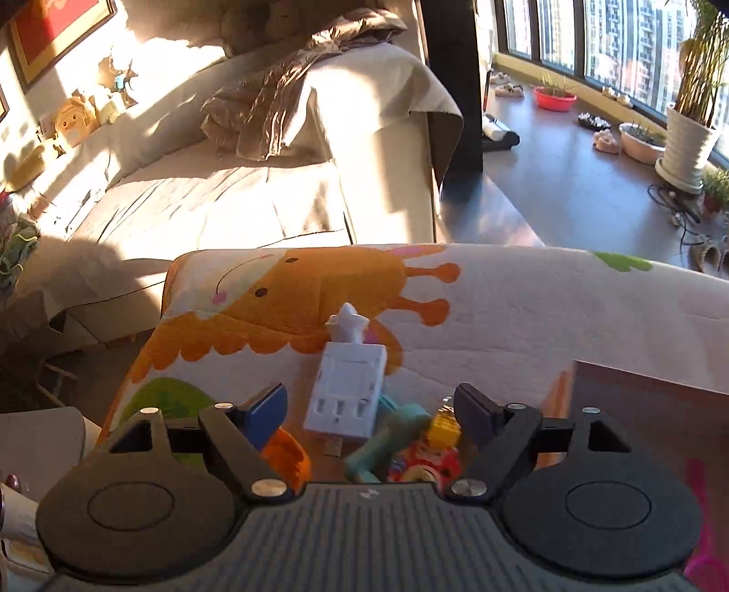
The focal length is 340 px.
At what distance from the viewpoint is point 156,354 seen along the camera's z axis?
1.055 feet

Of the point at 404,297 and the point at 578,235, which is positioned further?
the point at 578,235

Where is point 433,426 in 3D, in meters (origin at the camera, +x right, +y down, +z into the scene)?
(0.038, 0.071, 0.190)

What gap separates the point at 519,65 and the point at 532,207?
2.531 meters

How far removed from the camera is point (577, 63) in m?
1.888

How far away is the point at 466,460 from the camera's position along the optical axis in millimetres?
185

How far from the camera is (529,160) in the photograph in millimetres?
1469

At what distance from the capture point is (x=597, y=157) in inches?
56.43

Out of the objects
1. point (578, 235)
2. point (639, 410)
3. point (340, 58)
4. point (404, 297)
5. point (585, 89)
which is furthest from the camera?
point (585, 89)

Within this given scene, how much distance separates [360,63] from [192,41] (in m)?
0.909

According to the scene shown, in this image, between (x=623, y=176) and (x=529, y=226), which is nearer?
(x=529, y=226)

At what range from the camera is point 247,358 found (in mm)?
296

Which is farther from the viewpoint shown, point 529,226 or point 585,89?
point 585,89

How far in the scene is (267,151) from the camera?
68.6 centimetres

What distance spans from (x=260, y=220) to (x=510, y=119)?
6.257ft

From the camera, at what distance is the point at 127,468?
0.050 meters

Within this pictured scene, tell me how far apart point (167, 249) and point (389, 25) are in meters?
0.845

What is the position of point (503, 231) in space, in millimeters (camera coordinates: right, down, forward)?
(478, -266, 1122)

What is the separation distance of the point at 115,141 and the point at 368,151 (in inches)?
46.78

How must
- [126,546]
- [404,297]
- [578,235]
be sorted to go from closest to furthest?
[126,546] → [404,297] → [578,235]

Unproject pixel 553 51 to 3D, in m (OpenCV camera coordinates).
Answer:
(1.708, -2.351, 2.106)

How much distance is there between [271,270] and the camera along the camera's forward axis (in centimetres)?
38.1

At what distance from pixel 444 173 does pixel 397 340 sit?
61.8 centimetres
